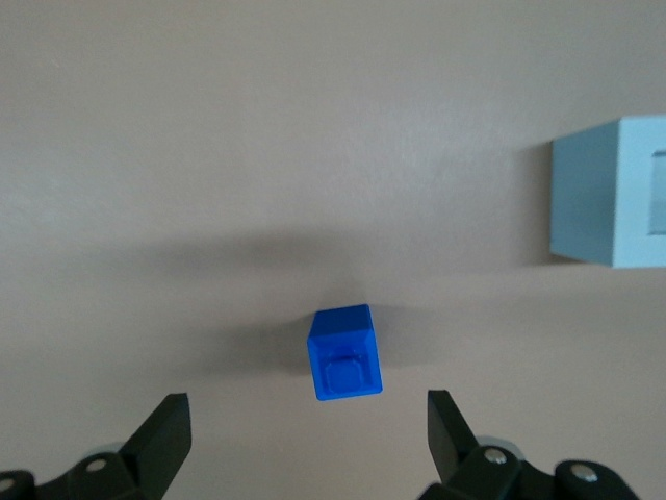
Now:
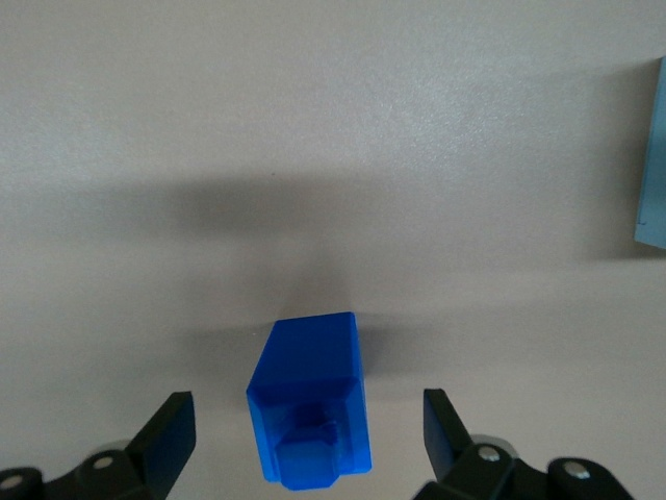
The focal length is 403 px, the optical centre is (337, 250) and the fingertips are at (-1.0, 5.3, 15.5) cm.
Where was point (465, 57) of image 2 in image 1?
[431, 140]
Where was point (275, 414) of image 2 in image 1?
[324, 351]
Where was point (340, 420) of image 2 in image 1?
[363, 355]
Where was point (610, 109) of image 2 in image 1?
[525, 171]
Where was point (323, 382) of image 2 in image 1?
[353, 333]
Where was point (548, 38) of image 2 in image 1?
[483, 128]
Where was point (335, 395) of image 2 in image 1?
[359, 340]
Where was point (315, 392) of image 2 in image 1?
[348, 338]
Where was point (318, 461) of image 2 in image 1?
[352, 376]
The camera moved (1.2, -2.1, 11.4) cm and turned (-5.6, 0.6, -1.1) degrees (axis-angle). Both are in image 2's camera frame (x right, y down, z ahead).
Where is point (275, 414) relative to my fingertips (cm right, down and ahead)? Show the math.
In image 1: (324, 351)
Lens distortion: small
With the camera's turn undone = (324, 351) rotated by (5.6, -0.6, 1.1) degrees = (319, 310)
Shift in y = 310 − 414 = -104 px
Pixels from centre = 310 − 250 = 60 px
Depth = (focal length × move down − pixels from centre × move ahead) ÷ shift = (403 × (-2.1) − 60 × 11.4) ÷ (-104) = (-846.3 − 684) ÷ (-104) = -1530.3 ÷ (-104) = 14.7 cm
Right of the camera = (x − centre x) × depth ÷ focal length = (275 − 337) × 14.7 ÷ 403 = -2.3 cm
Down from the camera = (y − centre y) × depth ÷ focal length = (414 − 250) × 14.7 ÷ 403 = 6.0 cm
From the fingertips = (right, down, depth) − fingertips = (-2.3, 6.0, 14.7) − (-1.0, 5.3, 15.5) = (-1.3, 0.7, -0.8) cm
Between the fingers? yes
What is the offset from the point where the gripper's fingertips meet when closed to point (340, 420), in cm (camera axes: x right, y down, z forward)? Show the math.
In image 1: (363, 355)
Lens distortion: small
With the camera's turn undone = (363, 355) rotated by (5.6, -0.6, 1.1) degrees = (357, 314)
Shift in y = 314 − 420 = -106 px
Pixels from centre = 314 − 250 = 64 px
Depth = (focal length × move down − pixels from centre × move ahead) ÷ shift = (403 × (-2.1) − 64 × 11.4) ÷ (-106) = (-846.3 − 729.6) ÷ (-106) = -1575.9 ÷ (-106) = 14.9 cm
Right of the camera = (x − centre x) × depth ÷ focal length = (340 − 337) × 14.9 ÷ 403 = 0.1 cm
Down from the camera = (y − centre y) × depth ÷ focal length = (420 − 250) × 14.9 ÷ 403 = 6.3 cm
From the fingertips = (right, down, depth) − fingertips = (0.1, 6.3, 14.9) − (-1.0, 5.3, 15.5) = (1.1, 1.0, -0.6) cm
Between the fingers? yes
